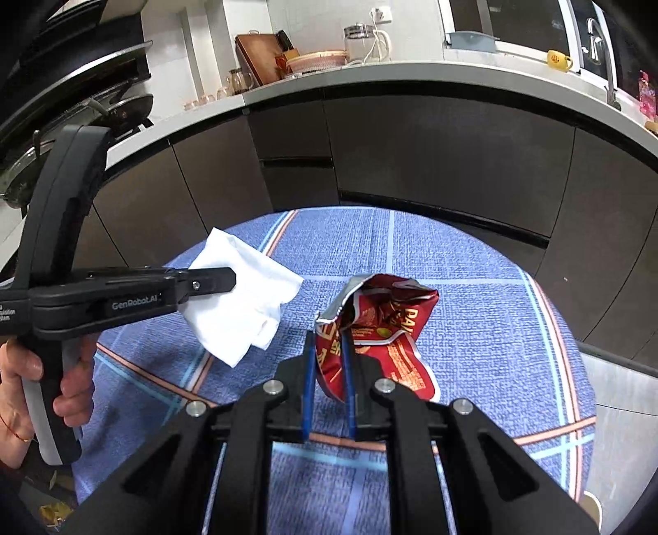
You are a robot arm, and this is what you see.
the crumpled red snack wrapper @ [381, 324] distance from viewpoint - 0.139 meters
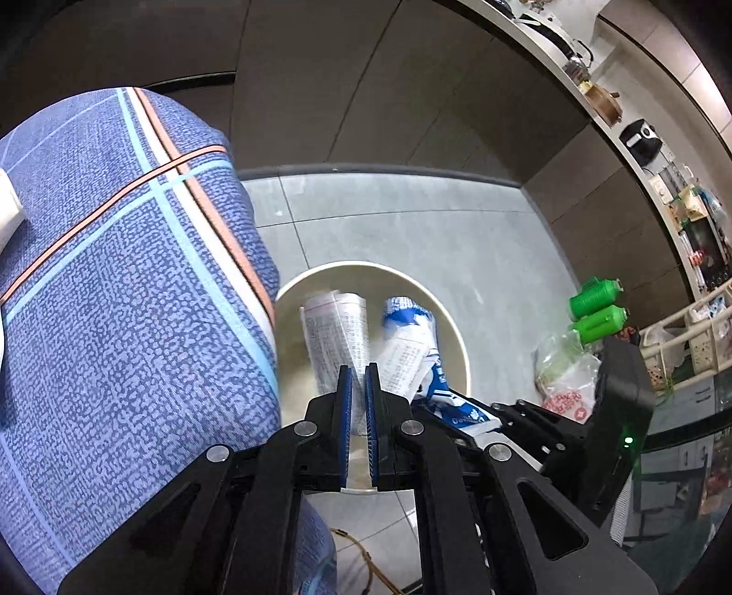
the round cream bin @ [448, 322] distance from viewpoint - 0.256 meters
